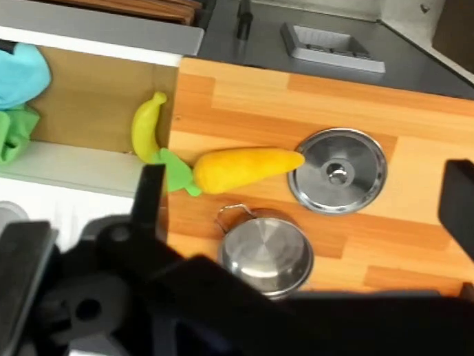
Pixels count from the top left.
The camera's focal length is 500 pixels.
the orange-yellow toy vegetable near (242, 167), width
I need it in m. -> about 0.03 meters
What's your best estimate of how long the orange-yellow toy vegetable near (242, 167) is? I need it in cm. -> about 11 centimeters
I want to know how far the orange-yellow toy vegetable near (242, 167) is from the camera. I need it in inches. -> about 19 inches
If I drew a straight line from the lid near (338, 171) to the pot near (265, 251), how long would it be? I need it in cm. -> about 11 centimeters
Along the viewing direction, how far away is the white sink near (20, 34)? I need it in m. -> about 0.54 meters
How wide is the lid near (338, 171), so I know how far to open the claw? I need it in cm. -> about 8 centimeters
